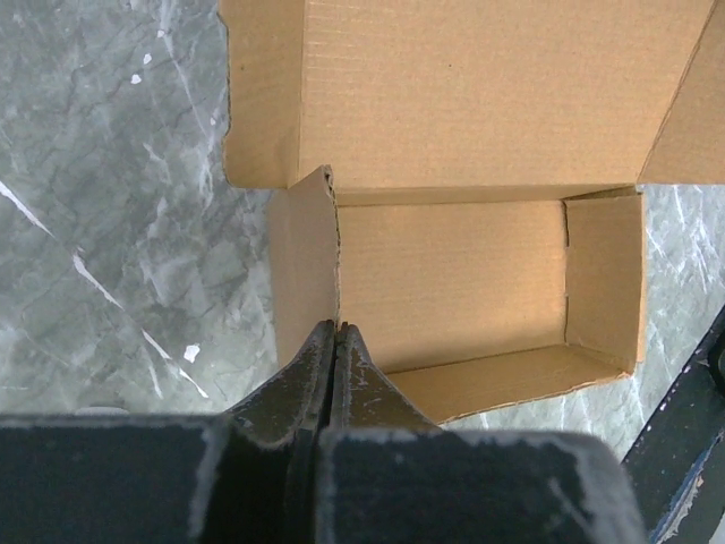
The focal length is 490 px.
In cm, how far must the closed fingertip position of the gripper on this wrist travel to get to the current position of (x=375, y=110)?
8.4

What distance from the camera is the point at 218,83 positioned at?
225 mm

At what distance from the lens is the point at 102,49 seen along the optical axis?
205 millimetres

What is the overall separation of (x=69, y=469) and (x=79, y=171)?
203 mm

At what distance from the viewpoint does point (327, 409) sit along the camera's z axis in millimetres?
85

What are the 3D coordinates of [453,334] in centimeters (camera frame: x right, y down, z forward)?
(5.0, 3.4, 26.8)

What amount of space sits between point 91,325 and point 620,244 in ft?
0.885

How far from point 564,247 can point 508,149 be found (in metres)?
0.118

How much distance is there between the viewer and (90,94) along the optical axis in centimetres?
20.3

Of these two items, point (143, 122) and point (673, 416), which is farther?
point (673, 416)

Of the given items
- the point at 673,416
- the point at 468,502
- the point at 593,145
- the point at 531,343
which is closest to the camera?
the point at 468,502

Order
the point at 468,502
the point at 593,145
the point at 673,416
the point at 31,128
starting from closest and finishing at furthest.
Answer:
1. the point at 468,502
2. the point at 31,128
3. the point at 593,145
4. the point at 673,416

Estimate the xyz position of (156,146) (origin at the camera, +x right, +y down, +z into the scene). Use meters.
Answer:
(-0.090, -0.055, 0.214)

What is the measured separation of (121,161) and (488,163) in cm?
15.6

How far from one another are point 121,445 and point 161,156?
8.10 inches

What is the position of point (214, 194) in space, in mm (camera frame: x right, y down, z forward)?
(-68, -36, 224)

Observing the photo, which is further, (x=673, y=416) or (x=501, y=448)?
(x=673, y=416)

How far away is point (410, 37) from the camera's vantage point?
171 mm

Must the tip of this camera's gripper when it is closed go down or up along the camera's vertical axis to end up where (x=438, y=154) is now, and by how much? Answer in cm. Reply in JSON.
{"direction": "up", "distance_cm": 6.5}

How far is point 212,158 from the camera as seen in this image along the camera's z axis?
224 mm

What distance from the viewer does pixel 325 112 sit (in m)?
0.174

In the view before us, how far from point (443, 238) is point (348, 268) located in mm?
57

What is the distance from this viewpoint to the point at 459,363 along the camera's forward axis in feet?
0.888

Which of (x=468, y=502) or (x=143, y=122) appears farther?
(x=143, y=122)

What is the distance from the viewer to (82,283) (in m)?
0.201

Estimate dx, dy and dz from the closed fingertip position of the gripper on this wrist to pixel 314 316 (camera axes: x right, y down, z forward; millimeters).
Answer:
(-9, -3, 16)

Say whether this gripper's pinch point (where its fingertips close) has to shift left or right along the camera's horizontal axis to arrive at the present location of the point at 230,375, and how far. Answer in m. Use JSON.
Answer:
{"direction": "left", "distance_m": 0.054}
